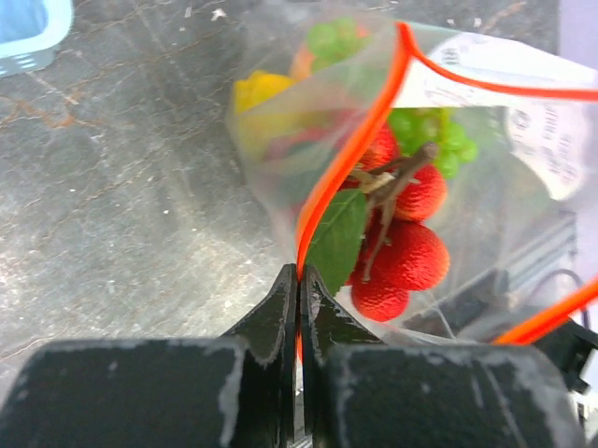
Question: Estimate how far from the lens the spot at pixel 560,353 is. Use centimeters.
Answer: about 36.3 cm

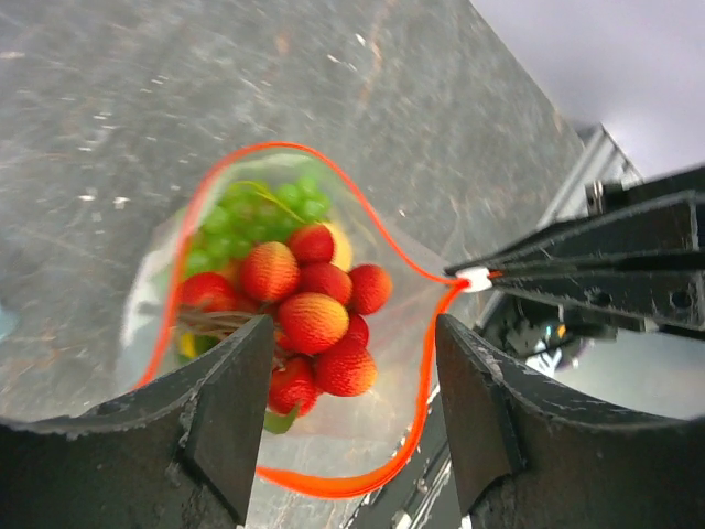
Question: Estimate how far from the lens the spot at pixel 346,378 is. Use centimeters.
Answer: about 26.3 cm

